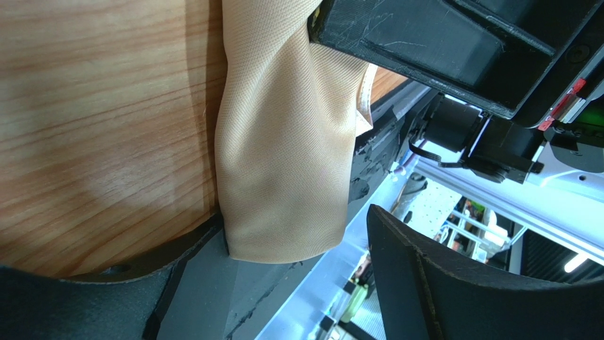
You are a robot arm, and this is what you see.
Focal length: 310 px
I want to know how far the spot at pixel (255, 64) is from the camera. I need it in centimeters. 8.0
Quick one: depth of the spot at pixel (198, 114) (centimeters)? 8.3
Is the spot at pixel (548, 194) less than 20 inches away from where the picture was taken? no
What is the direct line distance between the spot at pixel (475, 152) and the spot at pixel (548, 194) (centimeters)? 41.3
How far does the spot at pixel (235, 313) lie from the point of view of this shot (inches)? 6.8
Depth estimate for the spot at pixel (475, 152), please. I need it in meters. 0.374
